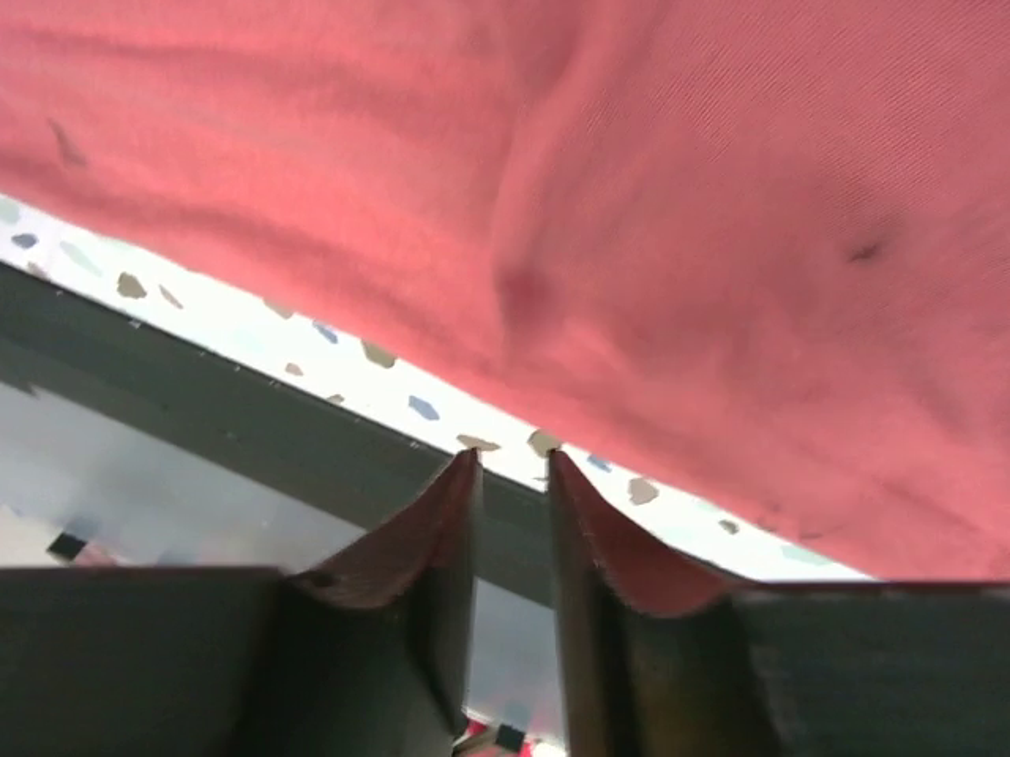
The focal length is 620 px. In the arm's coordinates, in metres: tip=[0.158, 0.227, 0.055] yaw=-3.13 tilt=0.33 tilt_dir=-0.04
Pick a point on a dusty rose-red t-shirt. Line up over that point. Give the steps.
Dusty rose-red t-shirt: pixel (699, 235)
Going straight down, the gripper lands at: (568, 329)
Offset right in the picture ~ 0.029 m
Offset up in the picture ~ 0.040 m
Picture right, in the arm's axes = (cos(yaw), sin(yaw)) = (cos(-3.13), sin(-3.13)) = (-1.000, -0.012)
Picture up, in the arm's axes = (-sin(yaw), cos(yaw)) = (0.012, -1.000)
Move = offset right * picture right + offset up * picture up = 0.029 * (-1.000, -0.012) + 0.040 * (0.012, -1.000) = (-0.029, -0.040) m
New position = tip + move = (0.158, 0.227) + (-0.029, -0.040) = (0.129, 0.187) m
Length of the move = sqrt((-0.029)**2 + (-0.040)**2) = 0.049 m
Lined up before the move (within 0.02 m)? 0.049 >= 0.02, so no
